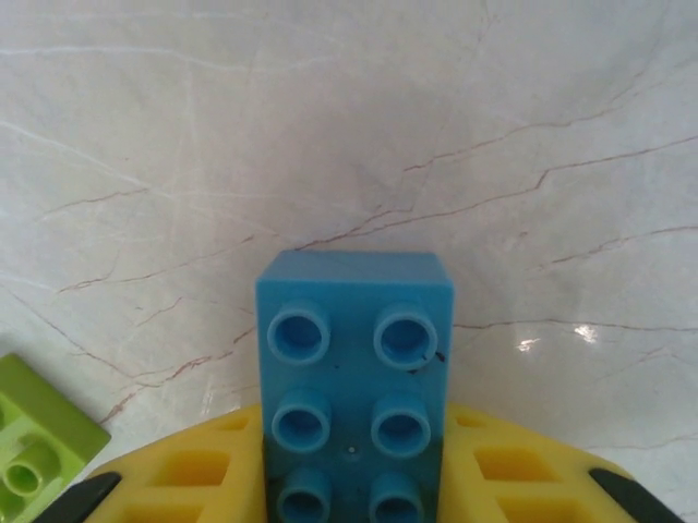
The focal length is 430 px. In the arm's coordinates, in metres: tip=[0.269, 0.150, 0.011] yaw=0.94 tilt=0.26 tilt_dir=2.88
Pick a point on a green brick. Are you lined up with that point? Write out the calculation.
Green brick: pixel (33, 458)
Going straight down, the gripper lands at: (350, 424)
Offset right in the picture ≈ -0.069 m
Offset up in the picture ≈ -0.007 m
Picture right, in the arm's axes = (cos(yaw), sin(yaw)) = (cos(0.94), sin(0.94)) = (0.590, 0.808)
Picture up, in the arm's axes = (-sin(yaw), cos(yaw)) = (-0.808, 0.590)
Move = offset right * picture right + offset up * picture up = -0.069 * (0.590, 0.808) + (-0.007) * (-0.808, 0.590) = (-0.035, -0.060) m
Target = tip + move = (0.269, 0.150) + (-0.035, -0.060) = (0.234, 0.090) m
Distance to move = sqrt((-0.035)^2 + (-0.060)^2) = 0.069 m
Lined up (within 0.02 m)? 0.069 >= 0.02, so no
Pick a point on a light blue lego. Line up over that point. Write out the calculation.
Light blue lego: pixel (354, 360)
Going straight down, the gripper lands at: (350, 424)
Offset right in the picture ≈ 0.003 m
Offset up in the picture ≈ 0.023 m
Picture right, in the arm's axes = (cos(yaw), sin(yaw)) = (cos(0.94), sin(0.94)) = (0.590, 0.808)
Picture up, in the arm's axes = (-sin(yaw), cos(yaw)) = (-0.808, 0.590)
Move = offset right * picture right + offset up * picture up = 0.003 * (0.590, 0.808) + 0.023 * (-0.808, 0.590) = (-0.017, 0.016) m
Target = tip + move = (0.269, 0.150) + (-0.017, 0.016) = (0.252, 0.166) m
Distance to move = sqrt((-0.017)^2 + 0.016^2) = 0.023 m
Lined up before moving (within 0.02 m)? 0.023 >= 0.02, so no
